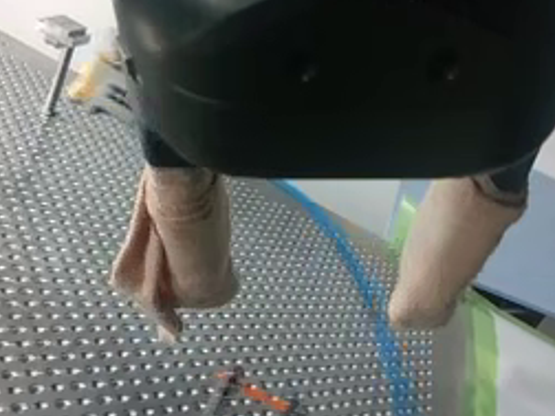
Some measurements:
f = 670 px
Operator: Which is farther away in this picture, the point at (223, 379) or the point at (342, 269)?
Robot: the point at (342, 269)
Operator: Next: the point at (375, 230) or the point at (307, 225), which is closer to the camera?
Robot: the point at (307, 225)
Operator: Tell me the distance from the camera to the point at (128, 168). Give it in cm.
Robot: 76.5 cm
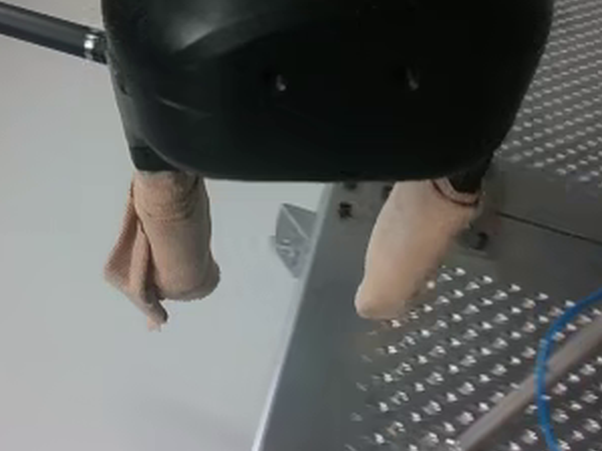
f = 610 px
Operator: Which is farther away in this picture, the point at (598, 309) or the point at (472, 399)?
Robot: the point at (598, 309)
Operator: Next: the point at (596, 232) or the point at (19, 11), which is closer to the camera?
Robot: the point at (596, 232)
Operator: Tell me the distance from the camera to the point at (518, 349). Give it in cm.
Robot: 41.6 cm
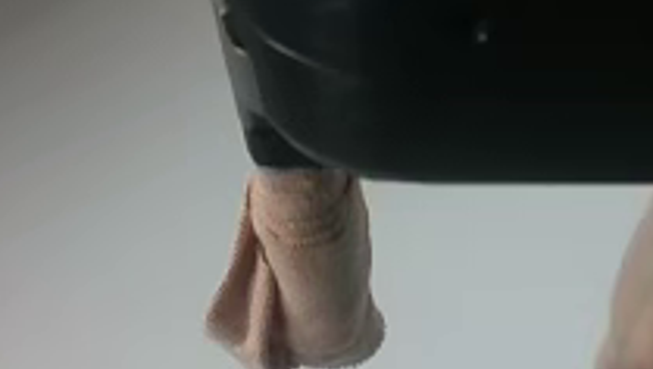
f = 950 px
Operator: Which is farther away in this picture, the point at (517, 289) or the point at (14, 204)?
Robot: the point at (14, 204)
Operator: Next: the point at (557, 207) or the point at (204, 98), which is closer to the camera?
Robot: the point at (557, 207)
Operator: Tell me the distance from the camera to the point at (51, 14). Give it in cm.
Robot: 175.2 cm
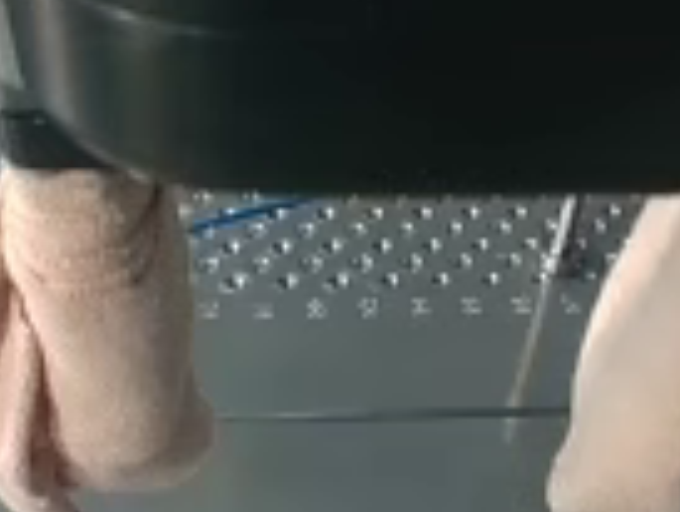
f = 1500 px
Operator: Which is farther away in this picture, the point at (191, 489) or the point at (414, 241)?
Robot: the point at (414, 241)
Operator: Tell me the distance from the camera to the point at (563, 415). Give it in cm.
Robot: 53.6 cm
